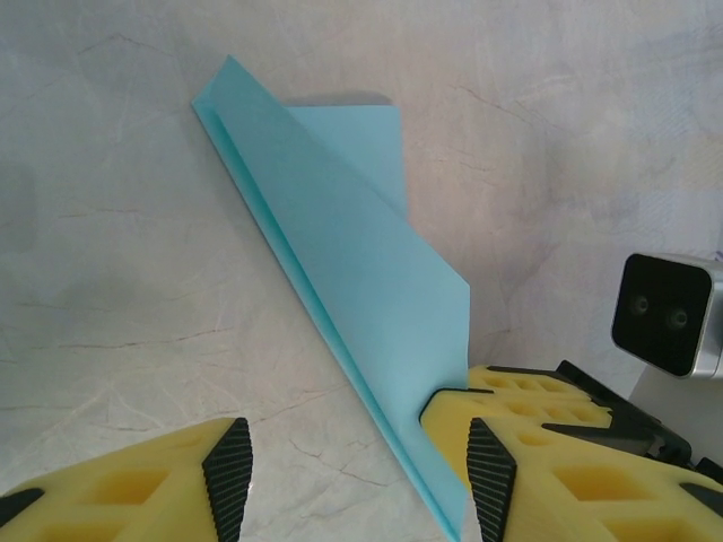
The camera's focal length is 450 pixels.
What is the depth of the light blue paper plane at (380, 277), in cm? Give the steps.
True span ≈ 4.6 cm
Opposite edges: (312, 317), (430, 249)
Apparent span = √((430 − 312)² + (317 − 249)²) = 136 px
Distance = focal length × true span / apparent span = 450 × 4.6 / 136 = 15.2 cm
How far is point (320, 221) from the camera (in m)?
0.137
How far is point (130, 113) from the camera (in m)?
0.109
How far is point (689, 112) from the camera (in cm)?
41.8
